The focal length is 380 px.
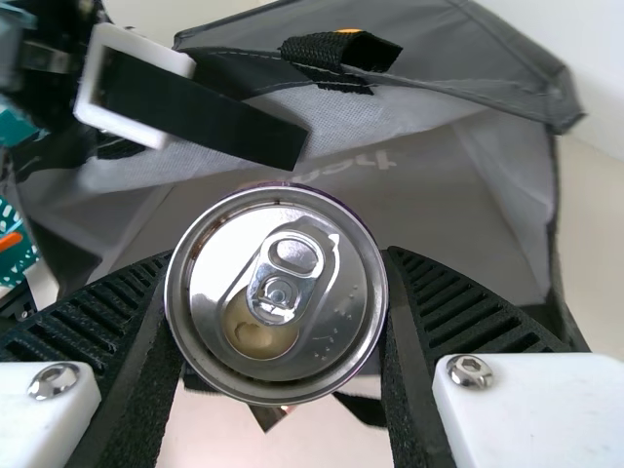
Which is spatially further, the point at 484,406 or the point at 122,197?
the point at 122,197

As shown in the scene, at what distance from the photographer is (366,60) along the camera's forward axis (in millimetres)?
166

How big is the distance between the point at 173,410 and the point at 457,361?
0.388 m

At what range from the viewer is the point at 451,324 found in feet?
0.269

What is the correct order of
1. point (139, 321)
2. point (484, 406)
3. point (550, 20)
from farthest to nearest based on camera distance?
point (550, 20) > point (139, 321) > point (484, 406)

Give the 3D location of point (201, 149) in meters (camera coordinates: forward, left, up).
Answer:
(0.192, 0.056, 0.042)

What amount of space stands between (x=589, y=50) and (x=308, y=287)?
37.9 centimetres

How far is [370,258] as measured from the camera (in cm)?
9.5

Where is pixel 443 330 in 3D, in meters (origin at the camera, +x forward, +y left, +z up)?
(0.081, -0.028, -0.020)

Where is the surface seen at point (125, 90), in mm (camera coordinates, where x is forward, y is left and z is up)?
(145, 72, 55)

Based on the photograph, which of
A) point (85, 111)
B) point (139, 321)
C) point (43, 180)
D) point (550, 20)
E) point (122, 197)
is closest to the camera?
point (139, 321)

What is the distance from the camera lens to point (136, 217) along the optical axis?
23.5 cm

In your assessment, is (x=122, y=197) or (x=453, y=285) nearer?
(x=453, y=285)

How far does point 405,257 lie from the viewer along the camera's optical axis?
0.355 ft

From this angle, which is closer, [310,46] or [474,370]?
[474,370]

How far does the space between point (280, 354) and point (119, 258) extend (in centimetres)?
15.5

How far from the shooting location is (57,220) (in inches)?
7.50

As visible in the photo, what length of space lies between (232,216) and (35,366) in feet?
0.158

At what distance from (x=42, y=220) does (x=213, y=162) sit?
0.086m

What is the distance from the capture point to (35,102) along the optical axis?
0.147m

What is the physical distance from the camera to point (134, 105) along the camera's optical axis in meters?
0.147

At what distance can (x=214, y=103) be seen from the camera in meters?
0.157

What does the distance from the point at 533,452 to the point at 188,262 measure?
78 millimetres
